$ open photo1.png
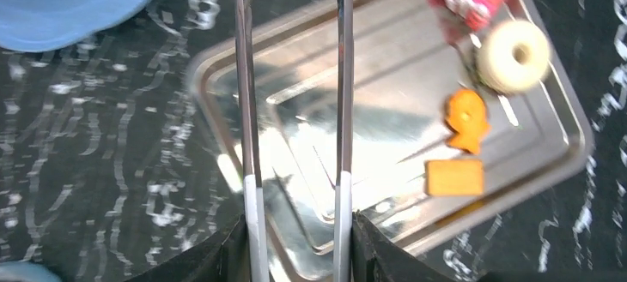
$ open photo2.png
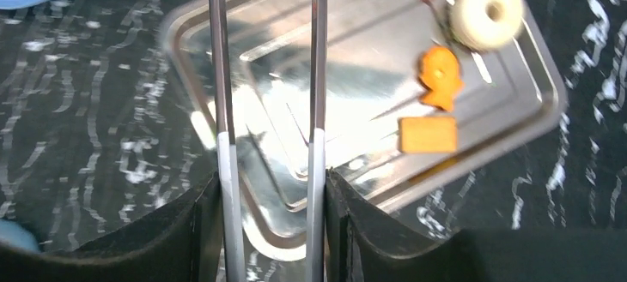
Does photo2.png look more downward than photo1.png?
Yes.
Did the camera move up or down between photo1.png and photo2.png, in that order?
Down.
